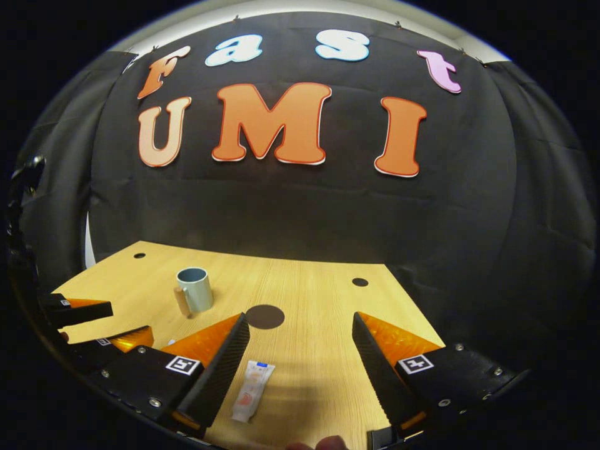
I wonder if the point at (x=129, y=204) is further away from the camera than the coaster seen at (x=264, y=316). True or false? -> True
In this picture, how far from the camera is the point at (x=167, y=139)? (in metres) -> 0.560 metres
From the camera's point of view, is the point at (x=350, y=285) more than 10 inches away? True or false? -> True
